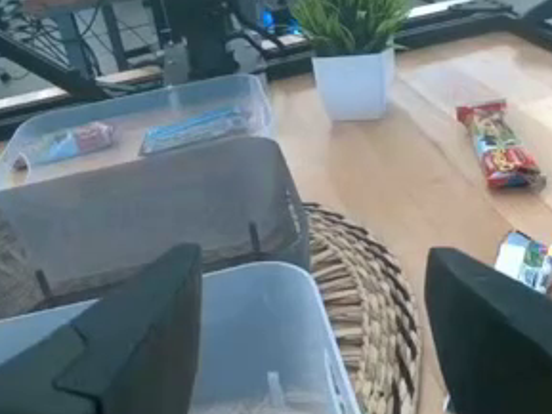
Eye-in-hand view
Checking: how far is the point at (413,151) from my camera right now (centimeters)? Roughly 53.0cm from the viewpoint.
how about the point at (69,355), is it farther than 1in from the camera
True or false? True.
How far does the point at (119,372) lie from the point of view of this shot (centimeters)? Looks like 6.6cm.
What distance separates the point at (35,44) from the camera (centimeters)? Estimated at 72.4cm.
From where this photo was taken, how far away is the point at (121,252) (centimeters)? 41.8cm from the camera.
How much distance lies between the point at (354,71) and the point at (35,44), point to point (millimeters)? About 395mm, straight-line.
